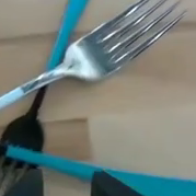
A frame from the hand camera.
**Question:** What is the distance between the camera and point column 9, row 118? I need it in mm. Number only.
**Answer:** 184

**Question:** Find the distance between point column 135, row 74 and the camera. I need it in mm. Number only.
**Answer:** 208

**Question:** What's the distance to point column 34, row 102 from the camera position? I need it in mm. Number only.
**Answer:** 188

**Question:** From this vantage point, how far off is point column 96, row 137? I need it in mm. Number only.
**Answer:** 193

